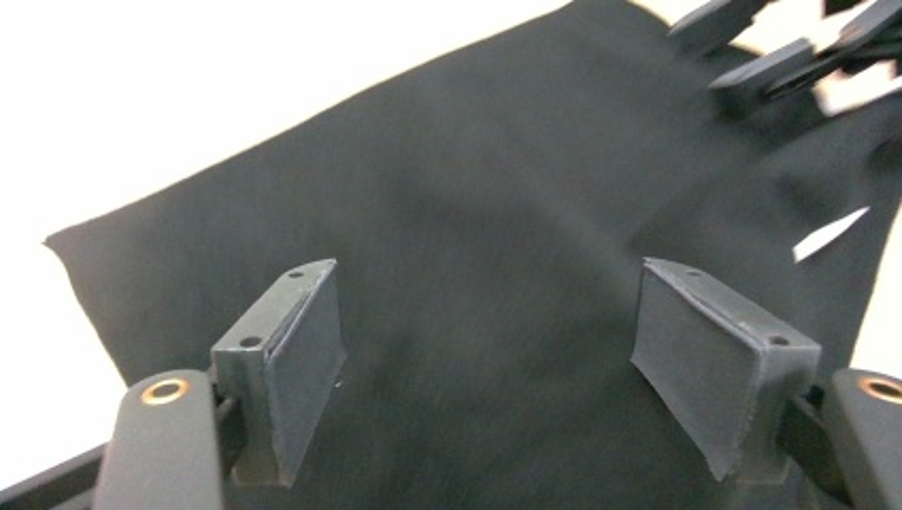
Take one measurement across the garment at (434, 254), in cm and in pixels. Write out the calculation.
True span ≈ 32.4 cm
Edges: (62, 257), (879, 252)
Span in pixels = √((879 − 62)² + (257 − 252)²) = 817 px
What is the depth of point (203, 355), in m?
0.15
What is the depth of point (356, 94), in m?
0.22
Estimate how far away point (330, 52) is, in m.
0.23
